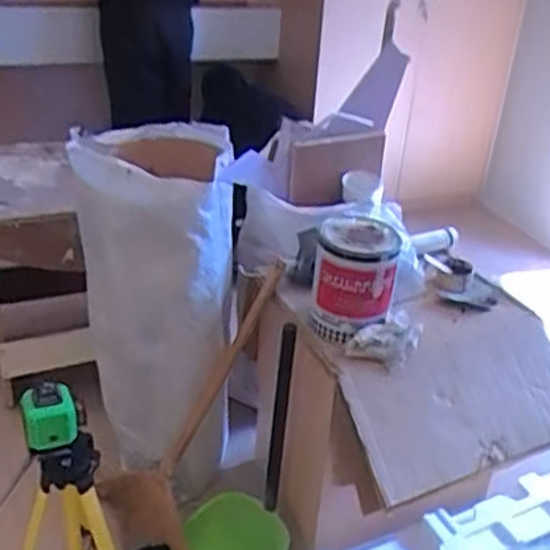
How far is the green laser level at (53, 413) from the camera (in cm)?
127.8
